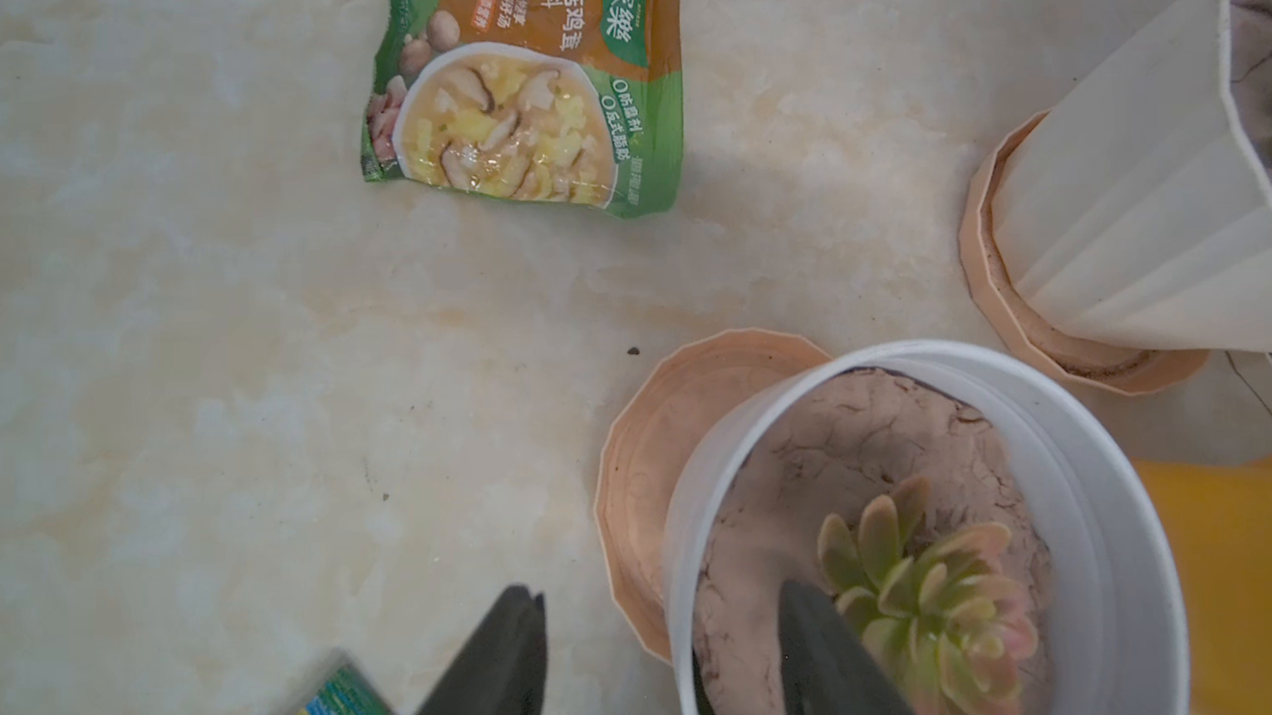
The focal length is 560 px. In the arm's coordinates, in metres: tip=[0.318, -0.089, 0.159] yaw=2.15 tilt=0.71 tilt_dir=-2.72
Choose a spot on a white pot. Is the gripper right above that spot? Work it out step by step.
White pot: at (1155, 247)
Going straight down, the gripper lands at: (599, 495)
Offset right in the picture: about 0.175 m
Offset up in the picture: about 0.081 m
Picture right, in the arm's axes = (cos(yaw), sin(yaw)) = (cos(2.15), sin(2.15)) = (-0.547, 0.837)
Picture up, in the arm's axes = (-sin(yaw), cos(yaw)) = (-0.837, -0.547)
Move = offset right * picture right + offset up * picture up = 0.175 * (-0.547, 0.837) + 0.081 * (-0.837, -0.547) = (-0.164, 0.102) m
Goal = tip + move = (0.318, -0.089) + (-0.164, 0.102) = (0.154, 0.013) m
Length of the move = sqrt((-0.164)^2 + 0.102^2) = 0.193 m
Lined up (within 0.02 m)? 0.193 >= 0.02, so no
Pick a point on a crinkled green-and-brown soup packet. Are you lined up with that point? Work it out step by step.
Crinkled green-and-brown soup packet: at (523, 102)
Going straight down, the gripper lands at: (599, 495)
Offset right in the picture: about -0.038 m
Offset up in the picture: about 0.163 m
Picture right, in the arm's axes = (cos(yaw), sin(yaw)) = (cos(2.15), sin(2.15)) = (-0.547, 0.837)
Picture up, in the arm's axes = (-sin(yaw), cos(yaw)) = (-0.837, -0.547)
Move = offset right * picture right + offset up * picture up = -0.038 * (-0.547, 0.837) + 0.163 * (-0.837, -0.547) = (-0.116, -0.121) m
Goal = tip + move = (0.318, -0.089) + (-0.116, -0.121) = (0.202, -0.210) m
Length of the move = sqrt((-0.116)^2 + (-0.121)^2) = 0.168 m
Lined up (within 0.02 m)? 0.168 >= 0.02, so no
